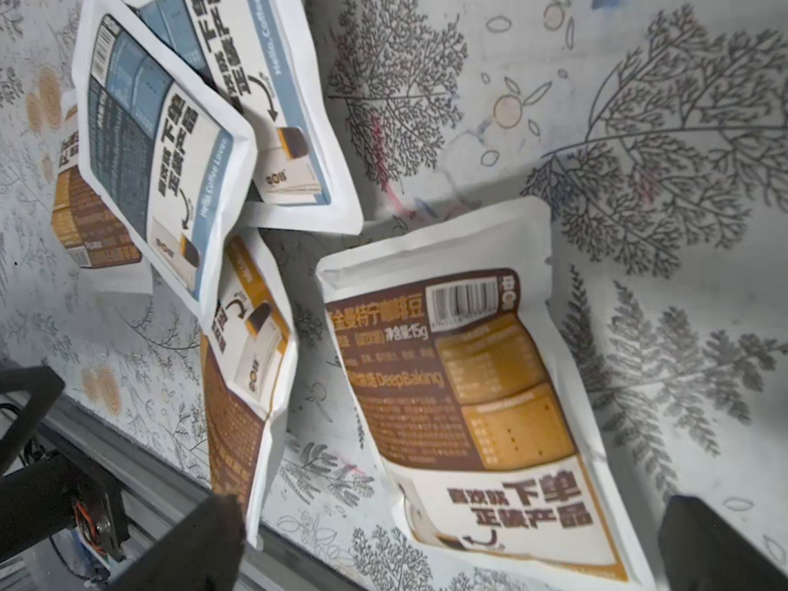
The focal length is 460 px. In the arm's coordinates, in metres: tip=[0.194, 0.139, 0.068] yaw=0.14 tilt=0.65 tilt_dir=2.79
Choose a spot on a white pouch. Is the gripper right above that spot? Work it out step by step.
White pouch: at (474, 407)
Spot straight below the gripper: (532, 434)
Offset right in the image ≈ -0.017 m
Offset up in the image ≈ 0.004 m
Image right, in the arm's axes = (cos(yaw), sin(yaw)) = (cos(0.14), sin(0.14)) = (0.990, 0.140)
Image up, in the arm's axes = (-sin(yaw), cos(yaw)) = (-0.140, 0.990)
Move = offset right * image right + offset up * image up = -0.017 * (0.990, 0.140) + 0.004 * (-0.140, 0.990) = (-0.017, 0.002) m
Target = tip + move = (0.194, 0.139) + (-0.017, 0.002) = (0.177, 0.141) m
Distance to move = sqrt((-0.017)^2 + 0.002^2) = 0.017 m
Lined up (within 0.02 m)? 0.017 < 0.02, so yes
